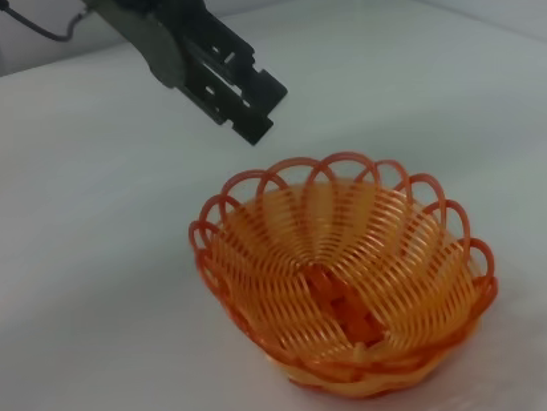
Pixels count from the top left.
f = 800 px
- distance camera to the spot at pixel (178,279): 0.44 m
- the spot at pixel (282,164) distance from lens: 0.44 m
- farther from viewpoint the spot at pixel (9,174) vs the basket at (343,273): the spot at pixel (9,174)
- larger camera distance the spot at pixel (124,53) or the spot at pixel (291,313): the spot at pixel (124,53)
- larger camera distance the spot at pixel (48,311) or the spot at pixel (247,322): the spot at pixel (48,311)
